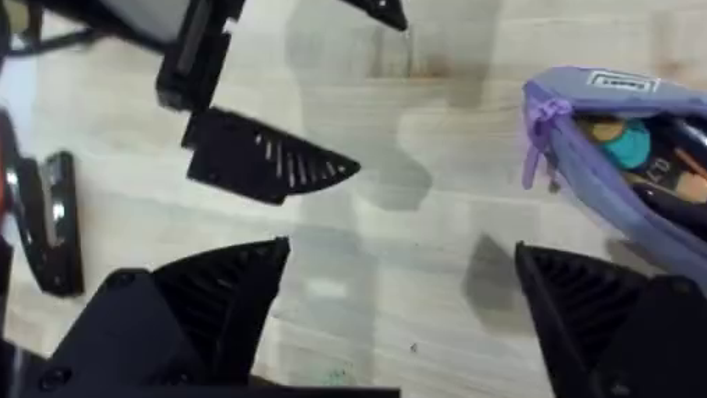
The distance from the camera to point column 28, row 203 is 66.5 cm.
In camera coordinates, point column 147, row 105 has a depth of 61.4 cm.
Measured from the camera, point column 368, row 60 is 45.3 cm away.
